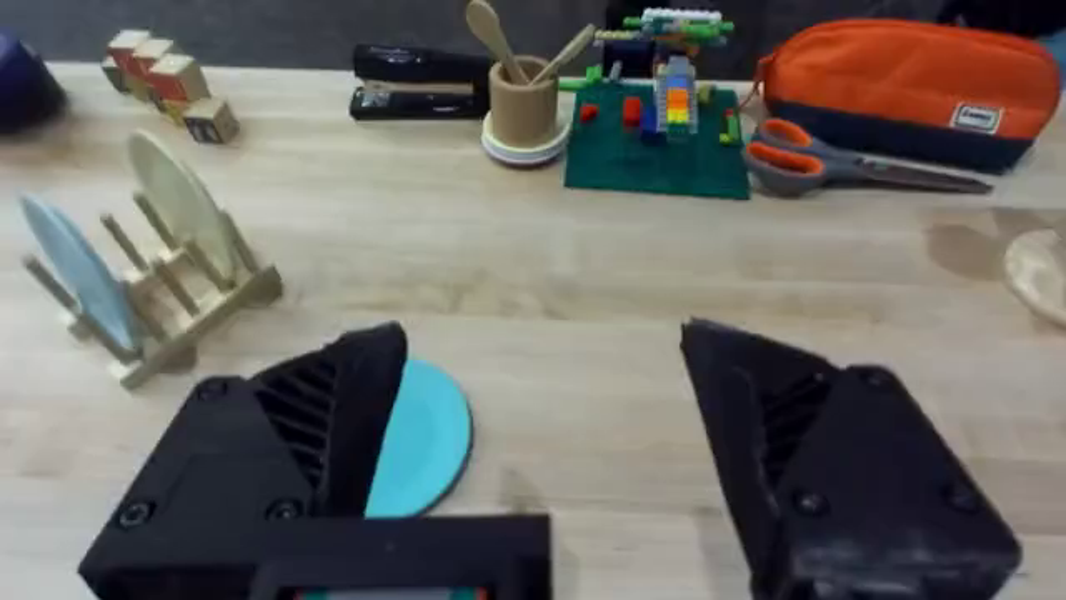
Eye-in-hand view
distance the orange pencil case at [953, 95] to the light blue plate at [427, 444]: 50.4 cm.
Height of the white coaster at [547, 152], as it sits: 2.1 cm.
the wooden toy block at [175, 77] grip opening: 4.3 cm.
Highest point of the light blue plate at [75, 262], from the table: 11.4 cm.
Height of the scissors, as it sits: 2.9 cm.
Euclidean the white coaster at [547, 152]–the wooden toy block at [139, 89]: 41.6 cm.
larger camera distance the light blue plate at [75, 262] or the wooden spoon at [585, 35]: The wooden spoon.
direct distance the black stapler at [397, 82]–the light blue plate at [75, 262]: 30.4 cm.
